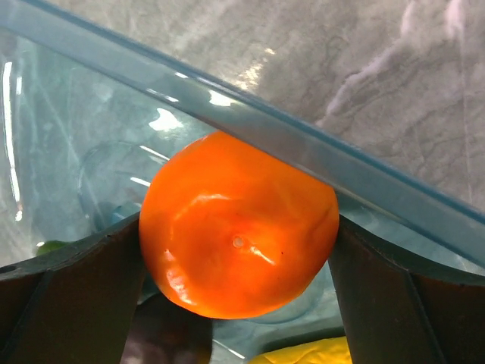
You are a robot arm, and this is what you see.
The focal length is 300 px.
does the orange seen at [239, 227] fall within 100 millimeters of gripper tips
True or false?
True

